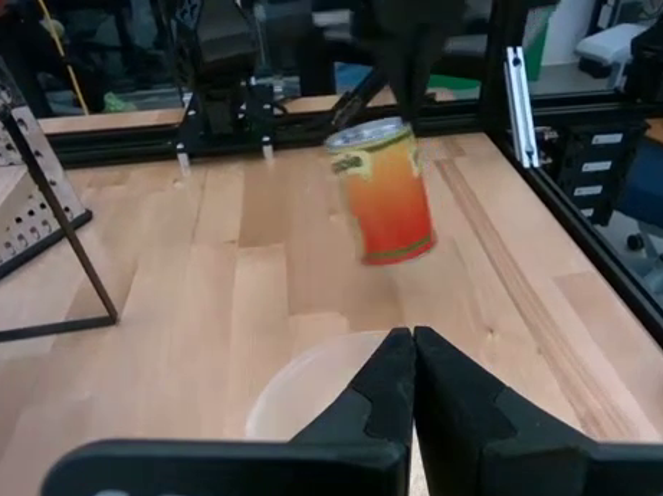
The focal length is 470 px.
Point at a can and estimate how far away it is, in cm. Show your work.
Location: (371, 150)
Endpoints: (365, 124), (404, 259)
Span in the image = sqrt((404 - 365)^2 + (259 - 124)^2) = 141 px
True span: about 9.7 cm
Distance = focal length * true span / span in the image = 470 * 9.7 / 141 = 32.3 cm
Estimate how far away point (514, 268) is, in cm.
42.9
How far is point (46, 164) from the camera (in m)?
0.443
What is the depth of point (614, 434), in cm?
30.0
